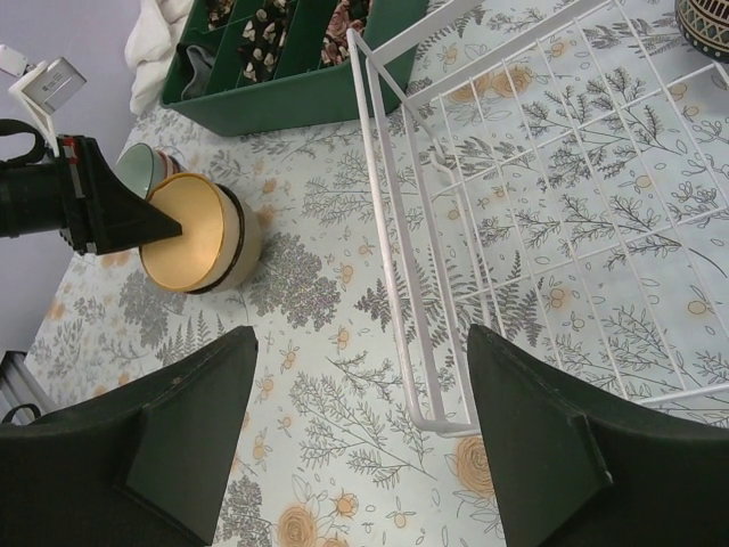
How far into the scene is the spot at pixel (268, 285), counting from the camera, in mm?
460 millimeters
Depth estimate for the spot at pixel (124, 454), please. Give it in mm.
70 millimeters
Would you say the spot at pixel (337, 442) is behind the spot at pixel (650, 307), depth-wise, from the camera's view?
yes
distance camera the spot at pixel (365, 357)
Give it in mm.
373 millimeters
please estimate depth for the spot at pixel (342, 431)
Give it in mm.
365 millimeters
